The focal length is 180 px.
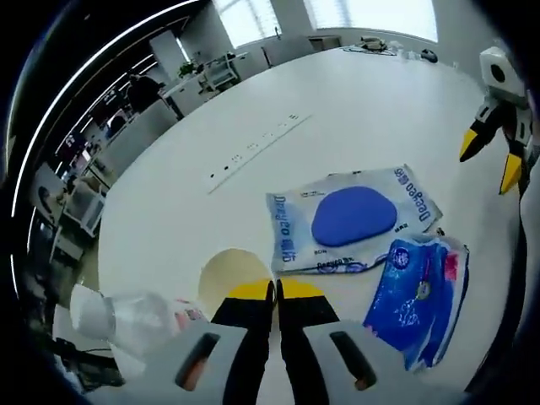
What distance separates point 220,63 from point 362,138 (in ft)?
10.349

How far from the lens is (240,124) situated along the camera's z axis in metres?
0.439

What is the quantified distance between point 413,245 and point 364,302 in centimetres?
7.8

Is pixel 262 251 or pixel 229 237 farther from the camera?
pixel 229 237

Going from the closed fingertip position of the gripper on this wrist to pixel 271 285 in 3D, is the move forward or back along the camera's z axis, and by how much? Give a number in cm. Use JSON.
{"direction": "back", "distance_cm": 2.5}

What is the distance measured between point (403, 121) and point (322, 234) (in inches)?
12.75

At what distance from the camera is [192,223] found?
28.3cm

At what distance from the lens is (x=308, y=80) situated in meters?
0.528

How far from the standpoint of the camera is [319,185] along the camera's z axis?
0.236m

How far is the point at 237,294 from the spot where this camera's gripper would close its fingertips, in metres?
0.042

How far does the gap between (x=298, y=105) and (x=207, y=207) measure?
0.337 meters

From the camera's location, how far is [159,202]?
1.164ft

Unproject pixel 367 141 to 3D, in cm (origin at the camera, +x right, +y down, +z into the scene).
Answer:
(16.6, -10.8, 27.9)

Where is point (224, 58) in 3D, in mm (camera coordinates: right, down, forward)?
(-863, -2429, 2229)

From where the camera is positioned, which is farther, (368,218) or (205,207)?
(205,207)

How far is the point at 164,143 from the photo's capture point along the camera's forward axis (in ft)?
1.884

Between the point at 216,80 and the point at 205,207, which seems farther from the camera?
the point at 216,80

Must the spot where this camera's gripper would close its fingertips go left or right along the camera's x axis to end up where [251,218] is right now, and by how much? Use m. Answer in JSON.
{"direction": "left", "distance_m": 0.031}

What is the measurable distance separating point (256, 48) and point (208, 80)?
109.9 cm

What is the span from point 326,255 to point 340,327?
0.434 feet

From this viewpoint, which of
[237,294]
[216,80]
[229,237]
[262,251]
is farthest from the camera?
[216,80]

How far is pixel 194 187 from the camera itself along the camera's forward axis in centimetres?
33.9

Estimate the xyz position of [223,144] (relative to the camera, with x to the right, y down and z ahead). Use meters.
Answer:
(-0.126, -0.136, 0.402)

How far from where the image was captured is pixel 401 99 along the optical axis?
0.339 meters

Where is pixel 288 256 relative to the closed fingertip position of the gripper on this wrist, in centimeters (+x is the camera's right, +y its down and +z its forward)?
(1.8, 1.1, 6.7)

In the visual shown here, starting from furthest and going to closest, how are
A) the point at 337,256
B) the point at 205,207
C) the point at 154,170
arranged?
the point at 154,170, the point at 205,207, the point at 337,256

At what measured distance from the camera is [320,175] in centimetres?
26.4
